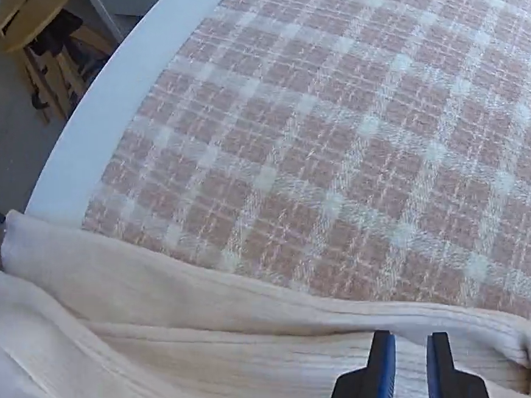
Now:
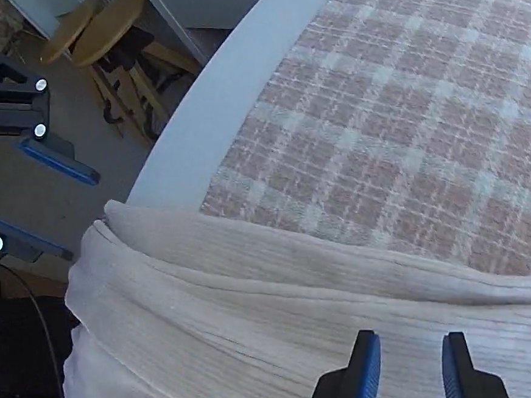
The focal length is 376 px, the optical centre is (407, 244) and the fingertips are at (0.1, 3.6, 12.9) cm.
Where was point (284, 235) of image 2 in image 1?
[145, 256]
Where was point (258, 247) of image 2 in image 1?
[125, 267]
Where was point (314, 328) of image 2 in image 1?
[177, 368]
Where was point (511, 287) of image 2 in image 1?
[355, 314]
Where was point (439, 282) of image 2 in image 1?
[288, 310]
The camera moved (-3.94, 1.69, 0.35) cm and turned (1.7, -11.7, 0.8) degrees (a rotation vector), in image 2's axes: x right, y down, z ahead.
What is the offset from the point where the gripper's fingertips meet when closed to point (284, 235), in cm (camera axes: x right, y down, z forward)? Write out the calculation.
In image 1: (145, 256)
Lens distortion: too large to triangulate
Depth by eye: about 18.1 cm
Right of the camera: about -6.2 cm
Down from the camera: about -0.5 cm
Offset = (right, down, depth) - fingertips = (-6.2, -0.5, 18.1) - (0.1, 3.6, 12.9) = (-6.3, -4.1, 5.2) cm
Is that point where the fingertips would close? no
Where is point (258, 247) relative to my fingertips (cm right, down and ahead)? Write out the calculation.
In image 1: (125, 267)
Lens distortion: too large to triangulate
Depth by eye: about 18.1 cm
Right of the camera: about -7.6 cm
Down from the camera: about 0.2 cm
Offset = (right, down, depth) - fingertips = (-7.6, 0.2, 18.1) - (0.1, 3.6, 12.9) = (-7.7, -3.4, 5.2) cm
Is that point where the fingertips would close? no
